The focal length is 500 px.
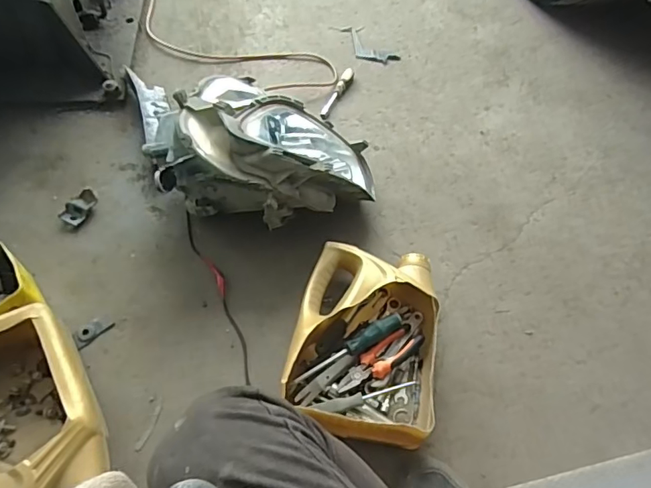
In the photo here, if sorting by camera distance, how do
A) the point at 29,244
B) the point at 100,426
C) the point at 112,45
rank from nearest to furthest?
the point at 100,426 → the point at 29,244 → the point at 112,45

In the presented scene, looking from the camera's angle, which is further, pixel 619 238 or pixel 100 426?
pixel 619 238

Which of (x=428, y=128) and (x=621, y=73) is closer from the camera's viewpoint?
(x=428, y=128)

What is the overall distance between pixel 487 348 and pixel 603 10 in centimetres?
92.8

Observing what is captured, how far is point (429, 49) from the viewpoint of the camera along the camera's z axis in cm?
121.0

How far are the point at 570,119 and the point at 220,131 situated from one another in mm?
788

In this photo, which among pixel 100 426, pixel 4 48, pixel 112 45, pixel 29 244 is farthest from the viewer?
pixel 112 45

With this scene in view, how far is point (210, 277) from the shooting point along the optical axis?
32.87 inches

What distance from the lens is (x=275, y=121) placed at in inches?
35.37

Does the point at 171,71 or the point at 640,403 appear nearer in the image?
the point at 640,403

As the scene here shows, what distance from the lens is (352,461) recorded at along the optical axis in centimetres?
43.4

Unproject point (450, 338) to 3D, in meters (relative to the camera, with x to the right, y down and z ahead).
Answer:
(0.202, 0.152, 0.793)

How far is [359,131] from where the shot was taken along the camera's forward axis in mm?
1049

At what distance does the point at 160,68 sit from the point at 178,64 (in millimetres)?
41

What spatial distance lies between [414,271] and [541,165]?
1.437 ft

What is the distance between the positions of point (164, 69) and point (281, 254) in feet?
1.900

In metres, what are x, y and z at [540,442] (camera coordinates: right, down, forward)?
(0.313, 0.290, 0.714)

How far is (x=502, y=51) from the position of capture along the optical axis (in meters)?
1.229

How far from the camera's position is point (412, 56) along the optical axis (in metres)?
1.193

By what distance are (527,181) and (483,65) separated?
36.1 centimetres

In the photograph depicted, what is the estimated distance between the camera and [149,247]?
2.856ft

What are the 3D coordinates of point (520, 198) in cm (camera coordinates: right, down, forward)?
(38.4, -9.0, 96.4)

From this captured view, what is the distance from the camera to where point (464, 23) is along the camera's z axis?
1281 mm
